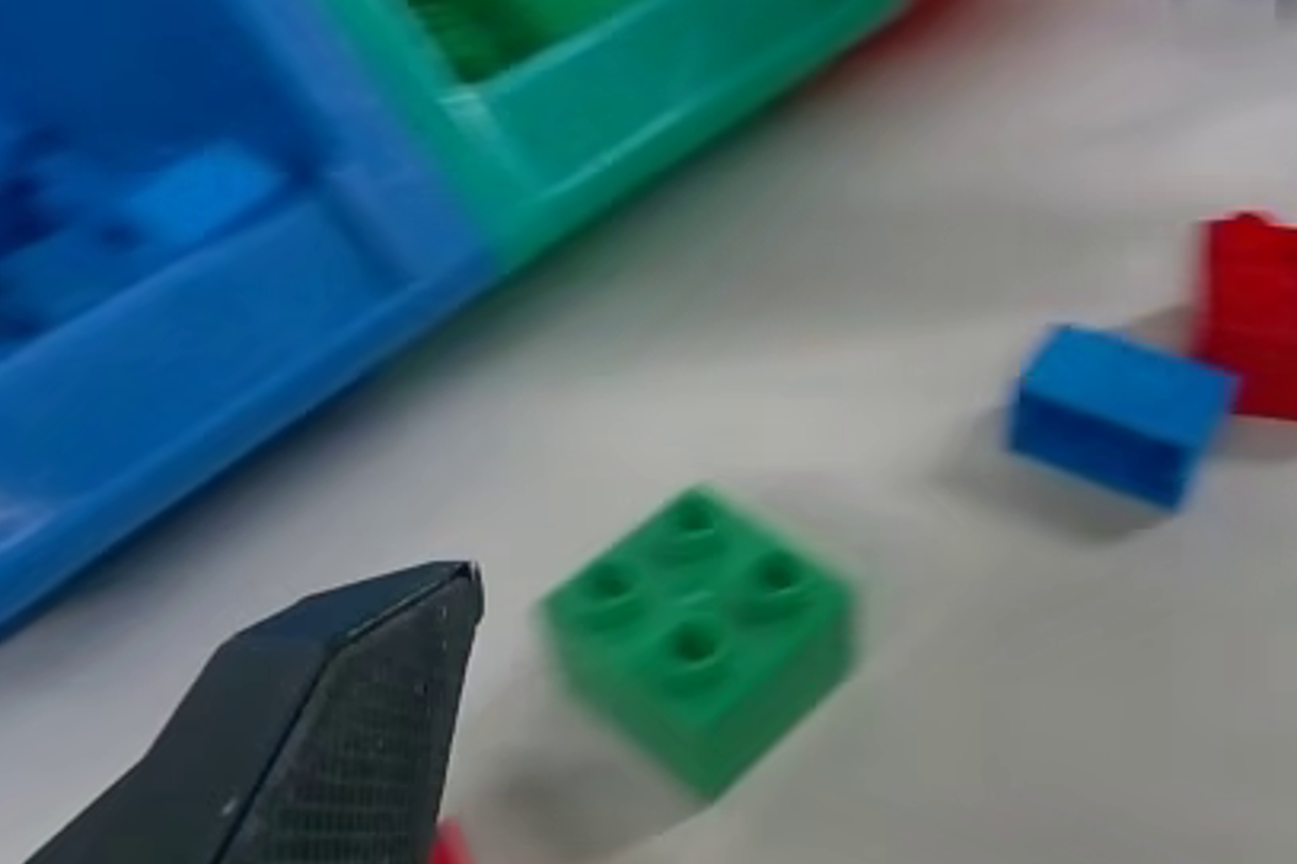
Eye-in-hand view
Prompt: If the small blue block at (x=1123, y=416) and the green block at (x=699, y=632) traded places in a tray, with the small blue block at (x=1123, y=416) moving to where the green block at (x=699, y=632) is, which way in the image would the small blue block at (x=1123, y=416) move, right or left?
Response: left

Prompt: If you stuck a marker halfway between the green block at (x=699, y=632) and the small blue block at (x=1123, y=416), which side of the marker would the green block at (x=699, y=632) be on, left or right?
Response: left

